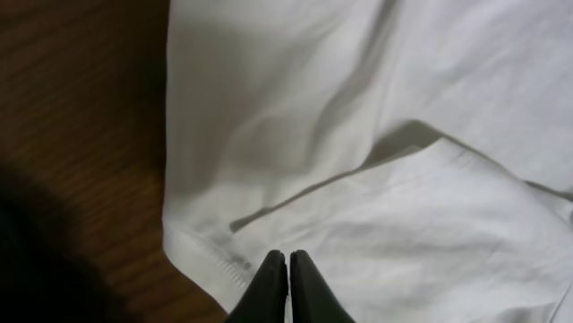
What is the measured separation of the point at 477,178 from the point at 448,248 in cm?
4.4

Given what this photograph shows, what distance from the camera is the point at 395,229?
171 mm

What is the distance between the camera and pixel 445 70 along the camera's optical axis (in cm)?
17.6

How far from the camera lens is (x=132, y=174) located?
0.172 meters

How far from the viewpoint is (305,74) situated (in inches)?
6.77

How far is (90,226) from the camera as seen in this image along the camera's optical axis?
17.3 centimetres

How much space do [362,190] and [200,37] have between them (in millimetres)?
130

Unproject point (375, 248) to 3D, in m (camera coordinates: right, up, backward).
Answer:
(0.051, -0.050, -0.170)

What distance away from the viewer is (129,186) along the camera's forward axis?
0.566 feet

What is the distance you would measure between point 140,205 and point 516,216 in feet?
0.726

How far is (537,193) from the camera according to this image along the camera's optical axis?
0.177 meters

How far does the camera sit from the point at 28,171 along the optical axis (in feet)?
0.559

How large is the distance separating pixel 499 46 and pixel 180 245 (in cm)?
22.1

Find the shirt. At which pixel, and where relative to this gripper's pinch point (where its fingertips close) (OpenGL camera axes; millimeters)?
[376, 135], offset (54, 50, -80)

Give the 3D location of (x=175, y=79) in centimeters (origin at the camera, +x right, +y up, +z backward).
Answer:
(-6.6, 4.8, -16.9)
